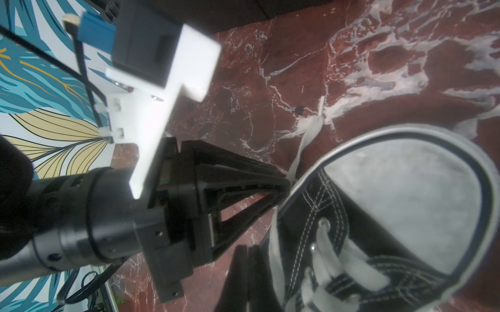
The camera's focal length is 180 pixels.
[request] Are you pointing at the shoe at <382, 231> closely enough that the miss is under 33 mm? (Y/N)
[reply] N.
